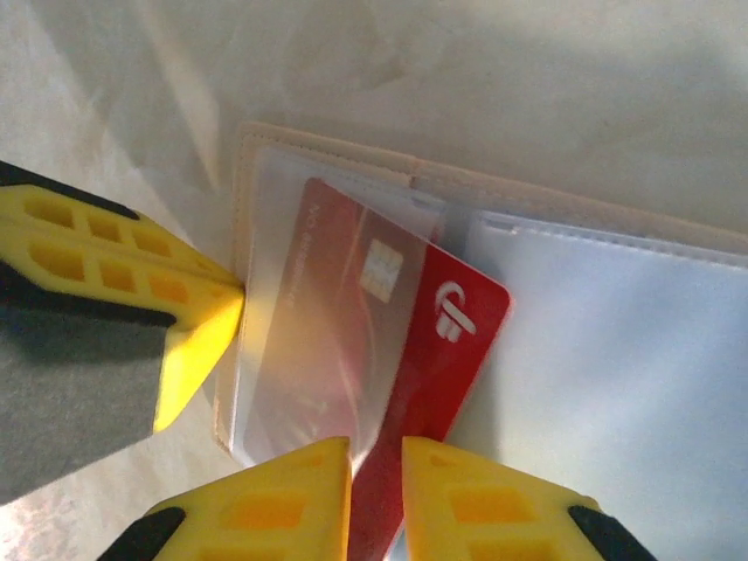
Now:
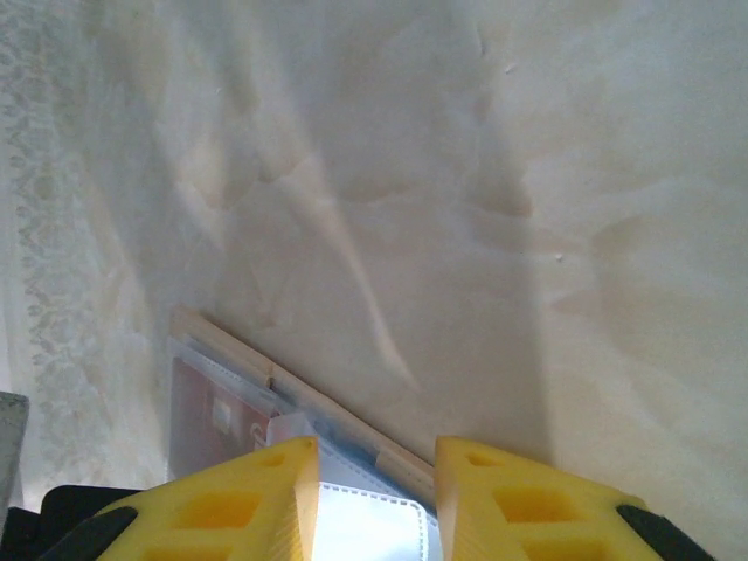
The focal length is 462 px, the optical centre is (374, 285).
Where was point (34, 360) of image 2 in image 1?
out of view
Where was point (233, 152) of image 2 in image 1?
out of view
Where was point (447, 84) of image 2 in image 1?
out of view
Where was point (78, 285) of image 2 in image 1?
[37, 131]
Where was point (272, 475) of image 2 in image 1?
on the gripper
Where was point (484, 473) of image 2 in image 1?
on the gripper
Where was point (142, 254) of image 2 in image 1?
[147, 49]
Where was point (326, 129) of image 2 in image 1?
out of view
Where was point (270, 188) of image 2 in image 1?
out of view
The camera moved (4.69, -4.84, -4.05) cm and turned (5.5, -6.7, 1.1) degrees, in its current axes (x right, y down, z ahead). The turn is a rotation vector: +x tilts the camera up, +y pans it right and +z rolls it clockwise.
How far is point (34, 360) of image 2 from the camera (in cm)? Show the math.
Same point in image 1: out of view, so can't triangulate
Depth by eye ≈ 38.7 cm
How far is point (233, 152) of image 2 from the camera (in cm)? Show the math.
Same point in image 1: out of view, so can't triangulate
Depth by eye ≈ 14.9 cm
